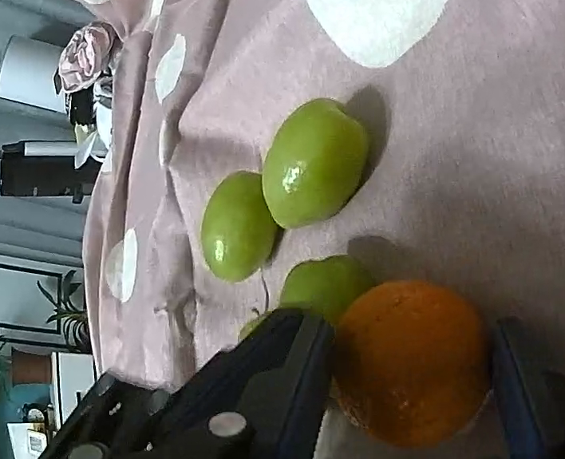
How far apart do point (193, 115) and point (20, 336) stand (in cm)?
232.9

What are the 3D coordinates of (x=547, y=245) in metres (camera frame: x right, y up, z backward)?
(0.064, -0.004, -0.106)

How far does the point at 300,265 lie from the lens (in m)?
0.163

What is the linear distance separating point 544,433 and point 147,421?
0.338ft

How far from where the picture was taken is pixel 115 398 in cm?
14.2

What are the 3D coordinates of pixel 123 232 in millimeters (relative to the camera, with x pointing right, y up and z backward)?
(-167, -4, -490)

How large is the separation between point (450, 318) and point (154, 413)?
0.281 feet

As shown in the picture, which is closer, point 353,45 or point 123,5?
point 353,45

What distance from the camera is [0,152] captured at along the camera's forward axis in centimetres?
131.4

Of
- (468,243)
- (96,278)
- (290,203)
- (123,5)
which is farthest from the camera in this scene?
(123,5)

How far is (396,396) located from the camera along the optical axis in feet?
0.347

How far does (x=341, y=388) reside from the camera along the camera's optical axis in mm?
118

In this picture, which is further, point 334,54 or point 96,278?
point 96,278

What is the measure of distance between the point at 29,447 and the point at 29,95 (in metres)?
1.585

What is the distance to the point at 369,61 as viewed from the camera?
0.188 metres

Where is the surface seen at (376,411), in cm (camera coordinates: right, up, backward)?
(2.0, -4.3, -10.8)

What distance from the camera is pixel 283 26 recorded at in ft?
0.695

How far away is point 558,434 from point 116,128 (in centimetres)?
54.5

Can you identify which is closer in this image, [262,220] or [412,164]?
[412,164]

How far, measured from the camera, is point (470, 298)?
0.127 m

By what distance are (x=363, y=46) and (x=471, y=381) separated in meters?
0.141

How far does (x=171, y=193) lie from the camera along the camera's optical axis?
274 mm

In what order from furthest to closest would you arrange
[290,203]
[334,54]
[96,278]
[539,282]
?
1. [96,278]
2. [334,54]
3. [290,203]
4. [539,282]
